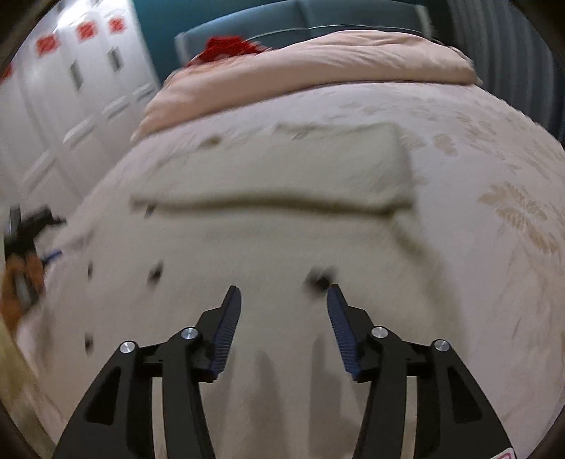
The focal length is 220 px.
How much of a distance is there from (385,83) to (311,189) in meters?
0.752

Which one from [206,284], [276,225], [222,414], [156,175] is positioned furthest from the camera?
[156,175]

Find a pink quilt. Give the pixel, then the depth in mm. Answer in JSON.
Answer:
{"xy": [317, 60], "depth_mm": 600}

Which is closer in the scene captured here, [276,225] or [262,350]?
[262,350]

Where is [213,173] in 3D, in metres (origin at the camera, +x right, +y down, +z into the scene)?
(-0.108, -0.098, 0.315)

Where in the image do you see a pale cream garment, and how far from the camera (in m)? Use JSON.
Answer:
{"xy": [283, 183], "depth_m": 0.250}

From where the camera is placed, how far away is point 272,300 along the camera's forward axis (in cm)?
15.4

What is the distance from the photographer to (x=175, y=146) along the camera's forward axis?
0.505 m

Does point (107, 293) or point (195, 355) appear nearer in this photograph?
point (195, 355)

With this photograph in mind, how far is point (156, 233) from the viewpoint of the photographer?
0.246 meters

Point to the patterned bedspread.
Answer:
(512, 197)

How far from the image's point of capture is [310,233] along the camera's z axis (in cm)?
18.9

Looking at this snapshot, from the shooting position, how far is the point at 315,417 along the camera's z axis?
0.308 ft

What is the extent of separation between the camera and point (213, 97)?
2.125 ft

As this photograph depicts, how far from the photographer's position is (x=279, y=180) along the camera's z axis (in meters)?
0.257

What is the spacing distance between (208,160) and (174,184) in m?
0.075

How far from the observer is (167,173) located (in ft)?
1.238

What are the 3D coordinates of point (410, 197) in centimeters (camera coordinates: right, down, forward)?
(12.2, -3.9, 18.5)

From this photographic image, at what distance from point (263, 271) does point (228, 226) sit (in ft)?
0.240

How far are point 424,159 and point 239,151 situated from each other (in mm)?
296
